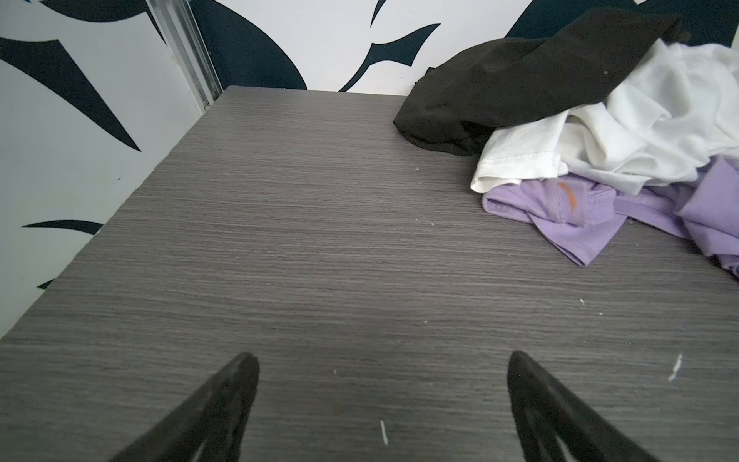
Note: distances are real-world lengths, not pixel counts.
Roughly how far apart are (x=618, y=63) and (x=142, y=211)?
428mm

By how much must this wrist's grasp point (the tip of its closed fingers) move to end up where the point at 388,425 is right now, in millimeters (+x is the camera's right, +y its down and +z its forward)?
(6, 54, 47)

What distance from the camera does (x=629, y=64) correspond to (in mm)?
210

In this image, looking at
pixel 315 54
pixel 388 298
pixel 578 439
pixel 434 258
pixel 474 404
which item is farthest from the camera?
pixel 315 54

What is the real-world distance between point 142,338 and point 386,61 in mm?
404

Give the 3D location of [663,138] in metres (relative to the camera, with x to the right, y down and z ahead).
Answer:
(0.230, -0.062, 0.208)

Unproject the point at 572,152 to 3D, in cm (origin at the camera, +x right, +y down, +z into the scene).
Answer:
(17.2, -5.7, 23.0)

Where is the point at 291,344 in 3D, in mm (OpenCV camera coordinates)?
(-56, 74, 166)

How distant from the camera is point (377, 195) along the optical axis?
10.00 inches

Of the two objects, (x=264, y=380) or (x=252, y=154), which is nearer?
(x=264, y=380)

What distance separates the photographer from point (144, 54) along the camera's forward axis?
325mm

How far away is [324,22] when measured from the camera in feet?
1.174

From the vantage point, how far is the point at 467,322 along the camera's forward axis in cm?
17.7

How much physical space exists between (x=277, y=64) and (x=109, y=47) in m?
0.187

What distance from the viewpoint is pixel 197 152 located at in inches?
11.45

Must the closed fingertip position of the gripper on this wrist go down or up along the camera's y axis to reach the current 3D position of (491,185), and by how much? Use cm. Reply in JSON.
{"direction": "up", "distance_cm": 8.0}

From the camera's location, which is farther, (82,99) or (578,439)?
(82,99)

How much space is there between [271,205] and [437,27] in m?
0.320

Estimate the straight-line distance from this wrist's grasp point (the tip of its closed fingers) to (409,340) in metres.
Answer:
0.080

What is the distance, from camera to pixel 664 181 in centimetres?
21.0

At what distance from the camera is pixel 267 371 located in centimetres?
15.6

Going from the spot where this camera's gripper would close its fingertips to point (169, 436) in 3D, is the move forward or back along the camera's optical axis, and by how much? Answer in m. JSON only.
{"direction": "back", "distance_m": 0.035}

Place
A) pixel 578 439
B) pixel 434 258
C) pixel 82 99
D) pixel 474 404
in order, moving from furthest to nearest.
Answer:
pixel 82 99 > pixel 434 258 > pixel 474 404 > pixel 578 439

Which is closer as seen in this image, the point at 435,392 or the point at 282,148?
the point at 435,392

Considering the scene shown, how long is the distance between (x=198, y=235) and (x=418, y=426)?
21.4cm

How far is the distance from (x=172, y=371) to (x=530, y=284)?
0.806 ft

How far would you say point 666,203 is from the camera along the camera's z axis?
23.1cm
